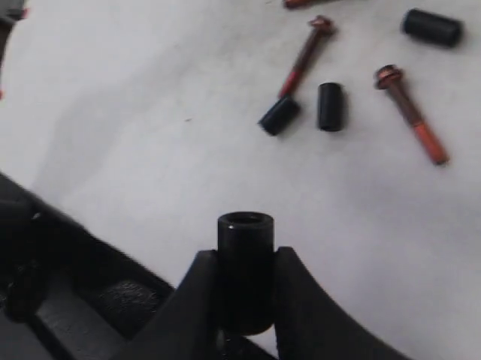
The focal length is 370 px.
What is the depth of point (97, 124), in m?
0.456
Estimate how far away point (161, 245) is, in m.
0.355
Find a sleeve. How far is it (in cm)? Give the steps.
Location: (246, 233)
Edge pixels: (245, 211), (245, 335)
Size in the image = 335 - 211 = 124 px
Physical size: about 3.6 cm
Distance from the camera = focal length * physical size / size in the image = 370 * 3.6 / 124 = 10.7 cm
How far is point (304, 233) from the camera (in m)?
0.275
